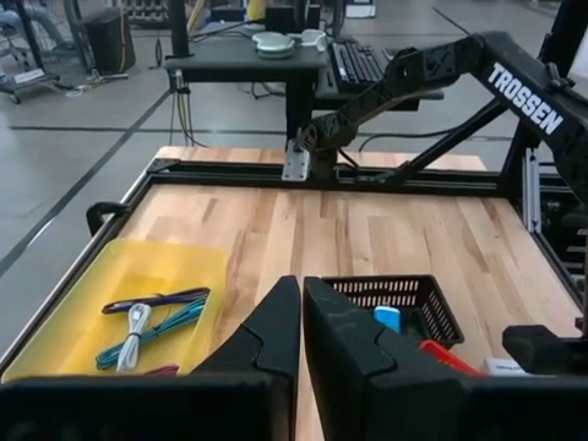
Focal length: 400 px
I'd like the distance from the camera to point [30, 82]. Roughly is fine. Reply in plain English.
It's roughly 363 cm from the lens.
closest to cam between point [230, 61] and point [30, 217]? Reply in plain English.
point [230, 61]
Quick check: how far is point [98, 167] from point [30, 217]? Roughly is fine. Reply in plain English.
About 62 cm.
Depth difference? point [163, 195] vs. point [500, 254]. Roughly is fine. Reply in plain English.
Around 14 cm, I think.
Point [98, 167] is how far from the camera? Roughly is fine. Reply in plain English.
Roughly 261 cm.
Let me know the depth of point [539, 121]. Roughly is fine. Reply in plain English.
Depth: 38 cm.
